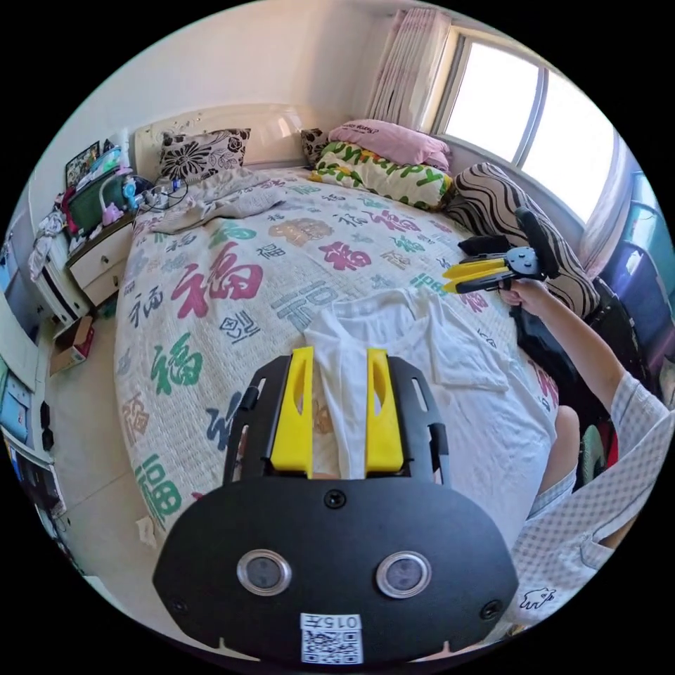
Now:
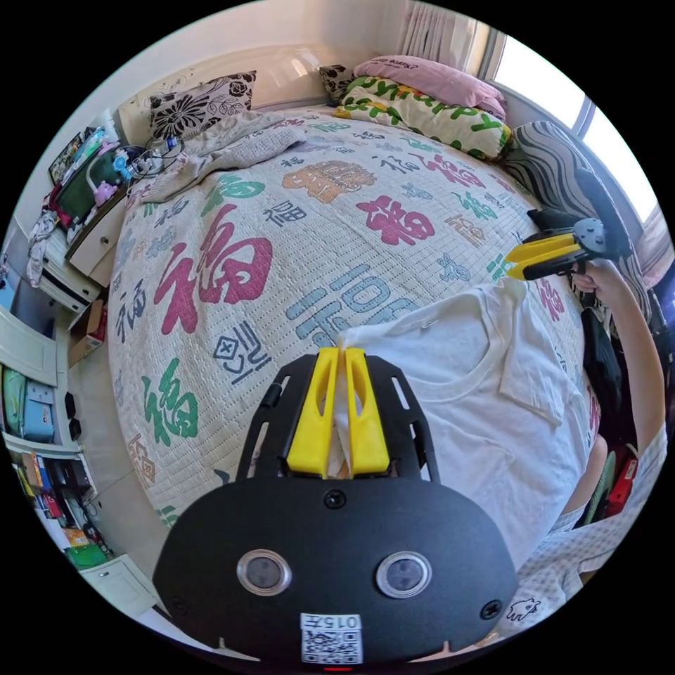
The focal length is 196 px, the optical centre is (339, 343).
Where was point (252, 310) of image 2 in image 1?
[248, 304]
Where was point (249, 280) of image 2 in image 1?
[247, 287]
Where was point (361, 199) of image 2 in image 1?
[322, 244]
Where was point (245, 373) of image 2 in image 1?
[241, 338]
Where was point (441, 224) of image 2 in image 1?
[377, 257]
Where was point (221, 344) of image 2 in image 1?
[225, 322]
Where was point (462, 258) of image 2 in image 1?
[390, 276]
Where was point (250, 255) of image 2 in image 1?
[248, 274]
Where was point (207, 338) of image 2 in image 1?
[216, 318]
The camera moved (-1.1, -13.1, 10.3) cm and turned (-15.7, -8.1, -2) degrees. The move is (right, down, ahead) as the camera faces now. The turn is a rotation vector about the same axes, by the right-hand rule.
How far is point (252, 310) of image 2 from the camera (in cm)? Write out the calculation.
In image 1: (248, 304)
Lens distortion: too large to triangulate
Estimated depth ≈ 22.6 cm
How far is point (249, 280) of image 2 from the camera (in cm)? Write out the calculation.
In image 1: (247, 287)
Lens distortion: too large to triangulate
Estimated depth ≈ 23.7 cm
